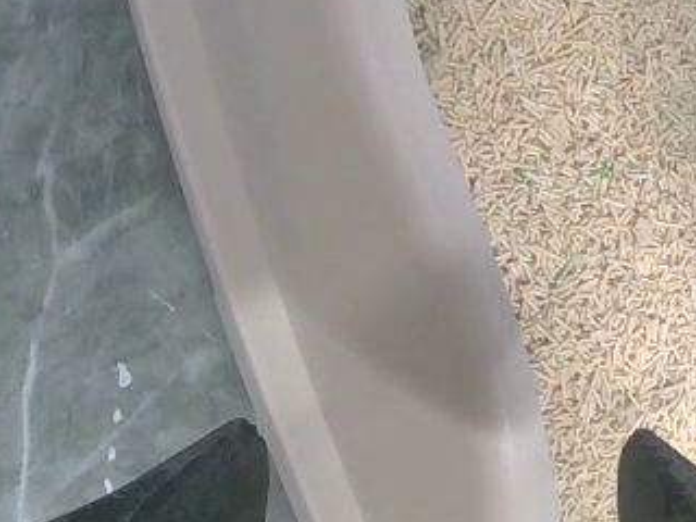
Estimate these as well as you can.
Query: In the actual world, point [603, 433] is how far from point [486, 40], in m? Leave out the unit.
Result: 0.132
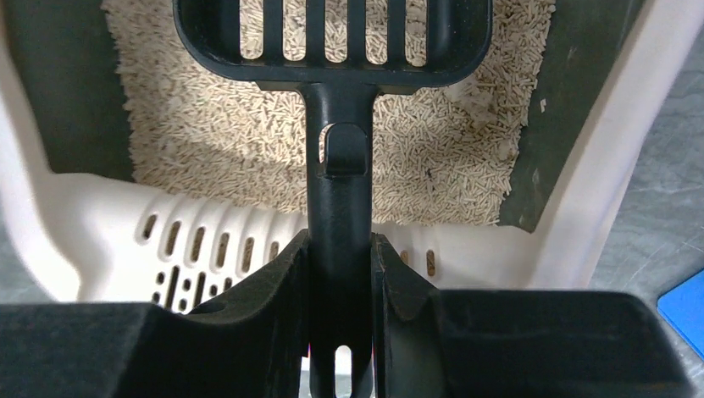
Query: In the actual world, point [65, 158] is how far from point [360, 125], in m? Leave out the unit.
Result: 0.144
